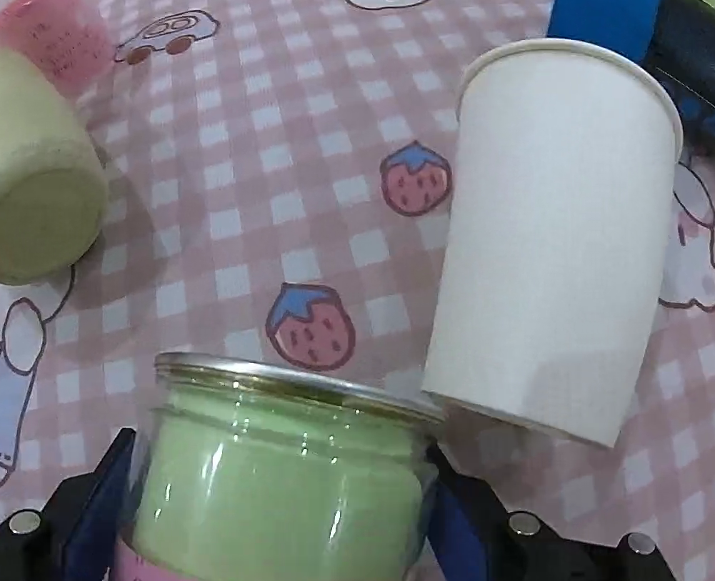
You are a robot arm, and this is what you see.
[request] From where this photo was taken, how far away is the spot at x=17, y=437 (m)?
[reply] Approx. 0.127 metres.
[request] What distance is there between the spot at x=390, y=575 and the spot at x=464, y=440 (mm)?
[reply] Approx. 55 millimetres.
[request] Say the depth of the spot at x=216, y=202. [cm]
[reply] Approx. 15.8 centimetres.
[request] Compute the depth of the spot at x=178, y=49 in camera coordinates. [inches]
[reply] Approx. 7.8 inches.
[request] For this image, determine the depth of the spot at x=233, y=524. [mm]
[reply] Approx. 66 millimetres.
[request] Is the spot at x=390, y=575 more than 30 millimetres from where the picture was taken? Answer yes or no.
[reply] Yes.
